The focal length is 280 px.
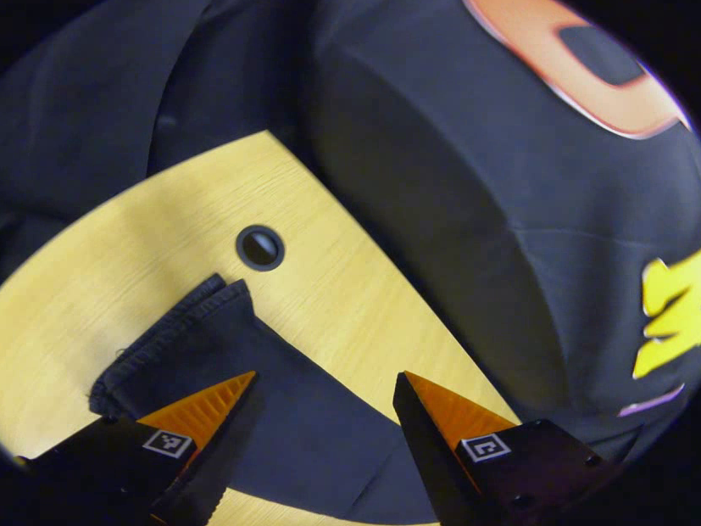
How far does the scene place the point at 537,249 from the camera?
0.278 metres

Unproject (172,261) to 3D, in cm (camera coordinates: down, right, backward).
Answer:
(-0.3, -16.5, -21.4)

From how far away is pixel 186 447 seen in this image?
55 millimetres

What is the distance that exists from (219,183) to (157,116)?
291 millimetres

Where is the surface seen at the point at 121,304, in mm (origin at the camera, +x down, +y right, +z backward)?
(38, -195, -168)

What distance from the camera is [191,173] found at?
0.846 ft

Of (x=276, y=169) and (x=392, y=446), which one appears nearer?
(x=392, y=446)

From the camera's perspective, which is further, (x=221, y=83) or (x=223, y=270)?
(x=221, y=83)

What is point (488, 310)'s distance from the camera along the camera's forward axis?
374 mm

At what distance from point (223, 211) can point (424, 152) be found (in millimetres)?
236

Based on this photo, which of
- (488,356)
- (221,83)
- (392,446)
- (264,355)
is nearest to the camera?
(264,355)

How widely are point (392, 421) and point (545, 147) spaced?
1.333 feet

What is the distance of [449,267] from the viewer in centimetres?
36.6

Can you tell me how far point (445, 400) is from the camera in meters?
0.106

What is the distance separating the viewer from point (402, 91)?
0.240 m

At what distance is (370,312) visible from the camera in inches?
13.42

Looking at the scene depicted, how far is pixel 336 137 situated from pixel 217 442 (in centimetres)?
36.4

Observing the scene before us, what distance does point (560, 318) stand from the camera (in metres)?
0.307

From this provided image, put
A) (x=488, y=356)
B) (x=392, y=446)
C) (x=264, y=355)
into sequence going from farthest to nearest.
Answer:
(x=488, y=356)
(x=392, y=446)
(x=264, y=355)

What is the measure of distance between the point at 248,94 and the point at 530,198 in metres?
0.430

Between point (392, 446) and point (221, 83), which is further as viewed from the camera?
point (221, 83)

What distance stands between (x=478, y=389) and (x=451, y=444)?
0.486 metres

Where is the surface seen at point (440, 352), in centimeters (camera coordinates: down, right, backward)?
(16.3, 14.8, -40.2)
